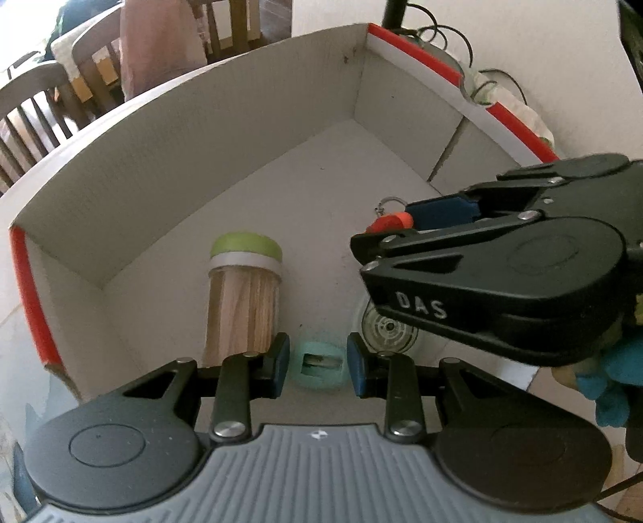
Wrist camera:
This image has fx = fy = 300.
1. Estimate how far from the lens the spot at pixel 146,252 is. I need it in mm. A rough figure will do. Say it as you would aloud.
Two hundred two millimetres
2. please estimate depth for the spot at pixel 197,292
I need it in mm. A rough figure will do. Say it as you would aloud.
One hundred ninety-six millimetres
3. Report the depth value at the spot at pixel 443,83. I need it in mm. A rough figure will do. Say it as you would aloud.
One hundred sixty-one millimetres
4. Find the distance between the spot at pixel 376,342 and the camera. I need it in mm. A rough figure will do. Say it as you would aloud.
One hundred eighty millimetres
